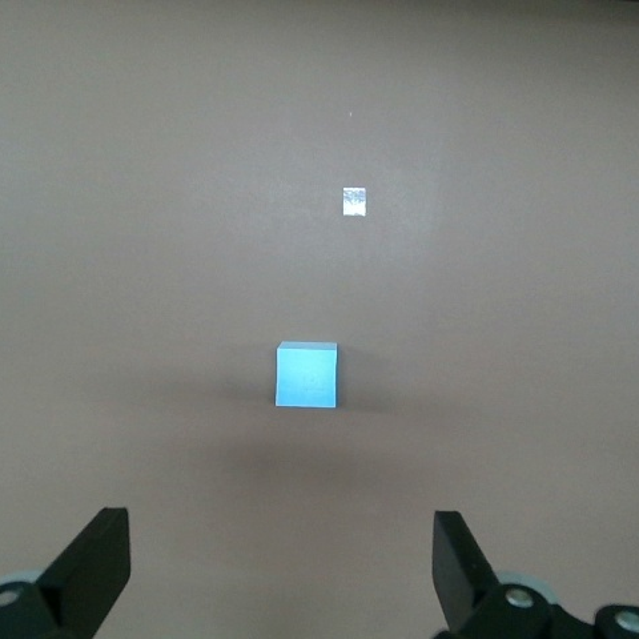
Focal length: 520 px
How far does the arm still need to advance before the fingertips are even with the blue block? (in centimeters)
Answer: 36.1
